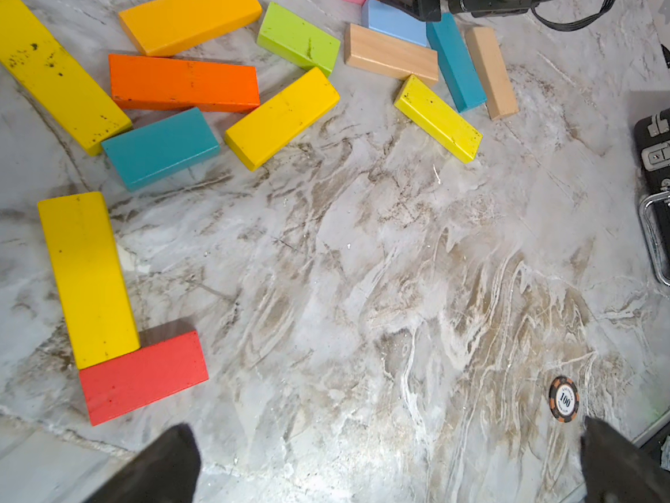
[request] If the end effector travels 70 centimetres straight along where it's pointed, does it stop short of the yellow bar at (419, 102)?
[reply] No
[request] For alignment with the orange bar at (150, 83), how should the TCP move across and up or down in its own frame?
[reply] The sideways and vertical offset from the gripper's axis to the orange bar at (150, 83) is 15.5 centimetres to the left and 4.9 centimetres up.
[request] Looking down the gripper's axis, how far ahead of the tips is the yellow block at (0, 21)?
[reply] 18.7 centimetres from the fingertips.
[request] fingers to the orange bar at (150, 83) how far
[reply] Around 26.0 centimetres to the orange bar at (150, 83).
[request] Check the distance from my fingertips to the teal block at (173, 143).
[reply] It's 23.2 centimetres.
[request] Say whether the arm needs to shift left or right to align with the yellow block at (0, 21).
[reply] Left!
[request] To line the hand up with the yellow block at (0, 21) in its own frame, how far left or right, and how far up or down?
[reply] It's 22.3 centimetres to the left and 8.4 centimetres up.
